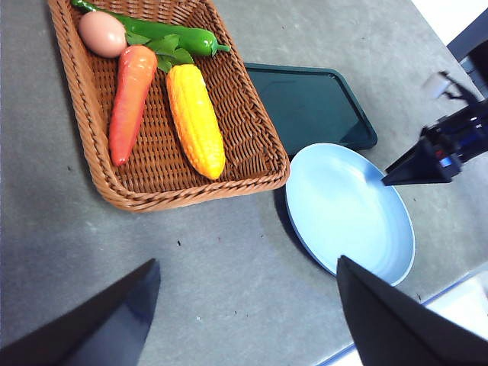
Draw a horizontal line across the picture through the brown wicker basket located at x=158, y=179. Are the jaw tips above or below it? Below
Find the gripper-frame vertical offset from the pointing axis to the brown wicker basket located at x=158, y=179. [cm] Down by 4.9 centimetres
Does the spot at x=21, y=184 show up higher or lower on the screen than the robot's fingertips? Higher
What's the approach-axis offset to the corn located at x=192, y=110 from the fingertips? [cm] 25.8 centimetres
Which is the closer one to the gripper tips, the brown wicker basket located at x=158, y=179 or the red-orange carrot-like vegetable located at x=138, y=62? The brown wicker basket
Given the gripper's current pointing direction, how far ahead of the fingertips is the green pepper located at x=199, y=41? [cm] 34.3 centimetres
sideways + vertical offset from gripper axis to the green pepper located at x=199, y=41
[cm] Left by 6.1 centimetres / up by 8.5 centimetres
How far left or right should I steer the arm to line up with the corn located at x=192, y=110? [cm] Left by 6.0 centimetres
